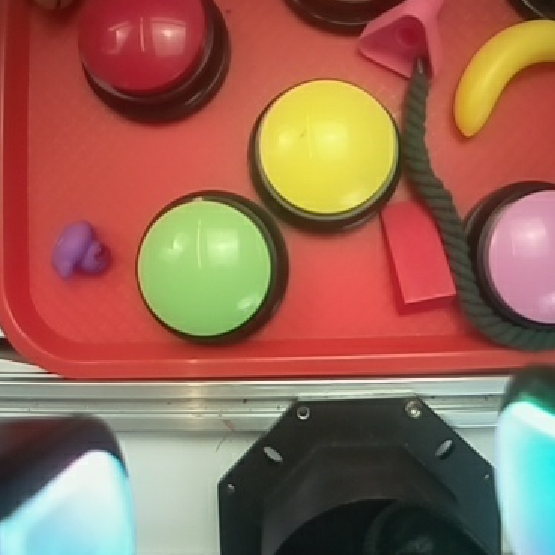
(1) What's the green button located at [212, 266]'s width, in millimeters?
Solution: 70 millimeters
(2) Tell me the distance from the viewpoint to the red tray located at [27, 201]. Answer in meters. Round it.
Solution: 0.29 meters
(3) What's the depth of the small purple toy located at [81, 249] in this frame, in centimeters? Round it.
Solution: 26 centimeters
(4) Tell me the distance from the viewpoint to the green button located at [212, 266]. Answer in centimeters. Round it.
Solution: 26 centimeters
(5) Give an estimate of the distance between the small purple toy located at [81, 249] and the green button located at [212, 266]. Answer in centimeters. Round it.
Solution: 7 centimeters
